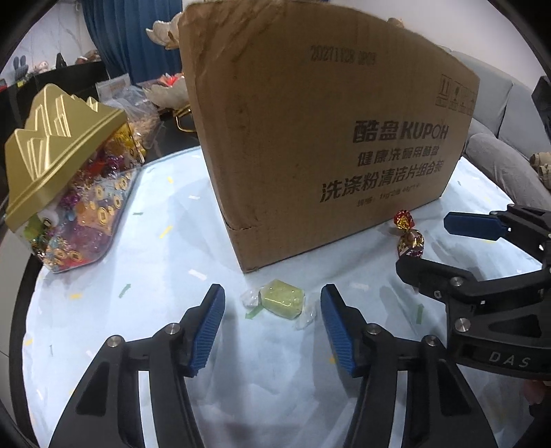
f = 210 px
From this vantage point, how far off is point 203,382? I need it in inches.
About 3.7 in.
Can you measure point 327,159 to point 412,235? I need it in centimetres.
It's about 9.5 cm.
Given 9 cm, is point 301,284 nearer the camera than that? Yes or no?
no
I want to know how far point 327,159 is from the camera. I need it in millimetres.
Around 95 mm.
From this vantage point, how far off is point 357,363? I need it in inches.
Around 2.4 in.
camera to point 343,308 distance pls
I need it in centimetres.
Somewhere near 8.9 cm.
